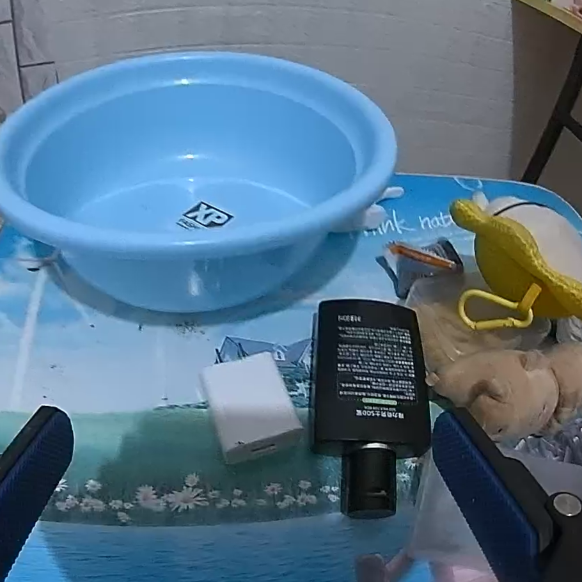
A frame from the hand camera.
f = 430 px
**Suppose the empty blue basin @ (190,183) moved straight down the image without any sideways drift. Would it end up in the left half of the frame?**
yes

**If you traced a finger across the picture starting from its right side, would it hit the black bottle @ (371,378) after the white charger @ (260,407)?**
no

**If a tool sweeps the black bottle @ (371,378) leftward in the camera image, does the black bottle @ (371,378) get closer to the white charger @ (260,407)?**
yes

